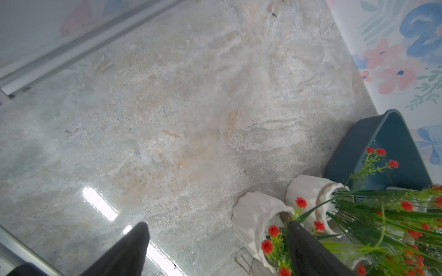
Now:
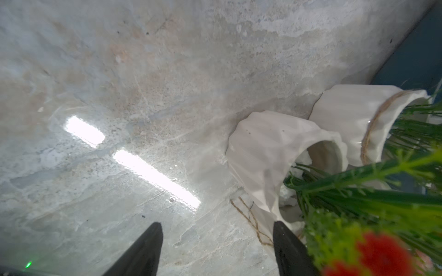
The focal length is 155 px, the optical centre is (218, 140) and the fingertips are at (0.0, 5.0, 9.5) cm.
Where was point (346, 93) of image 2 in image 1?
[302, 181]
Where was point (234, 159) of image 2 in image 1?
[237, 222]
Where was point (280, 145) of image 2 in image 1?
[261, 213]
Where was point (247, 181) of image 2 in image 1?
[245, 237]
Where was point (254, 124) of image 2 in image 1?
[248, 200]
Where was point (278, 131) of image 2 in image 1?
[260, 205]
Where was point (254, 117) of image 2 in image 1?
[248, 195]
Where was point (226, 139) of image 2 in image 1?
[231, 209]
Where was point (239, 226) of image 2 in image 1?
out of view
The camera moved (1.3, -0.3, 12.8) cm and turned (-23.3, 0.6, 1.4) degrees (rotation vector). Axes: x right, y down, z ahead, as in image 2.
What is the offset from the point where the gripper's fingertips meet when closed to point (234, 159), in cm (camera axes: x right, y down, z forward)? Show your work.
Same point in image 1: (237, 222)
Lens distortion: small
With the camera's turn undone = (237, 222) rotated by (23.3, -0.6, -1.4) degrees = (234, 152)
Shift in y = 152 − 159 = -7 px, too small to triangulate
Depth by eye ≈ 15.9 cm
Right of the camera ≈ 1.7 cm
Down from the camera ≈ 1.8 cm
Offset = (right, down, depth) − fingertips = (1.7, 1.8, 15.9) − (0.0, 5.0, 9.5) = (1.7, -3.2, 6.4) cm
Is that point where the fingertips would close? no
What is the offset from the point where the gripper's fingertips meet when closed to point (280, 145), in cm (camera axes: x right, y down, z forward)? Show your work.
Same point in image 1: (261, 213)
Lens distortion: small
With the camera's turn undone = (261, 213) rotated by (23.3, -0.6, -1.4) degrees = (256, 144)
Shift in x = 256 − 280 = -24 px
Pixels from centre = 256 − 218 = 38 px
Depth = (focal length × move right − pixels from centre × move ahead) / shift = (155 × 1.3 − 38 × 12.8) / (-24) = (201.5 − 486.4) / (-24) = -284.9 / (-24) = 11.9 cm
Right of the camera = (x − centre x) × depth / focal length = (280 − 218) × 11.9 / 155 = 4.8 cm
Down from the camera = (y − centre y) × depth / focal length = (145 − 140) × 11.9 / 155 = 0.4 cm
Offset = (right, down, depth) − fingertips = (4.8, 0.4, 11.9) − (0.0, 5.0, 9.5) = (4.8, -4.6, 2.4) cm
Is that point where the fingertips would close? no
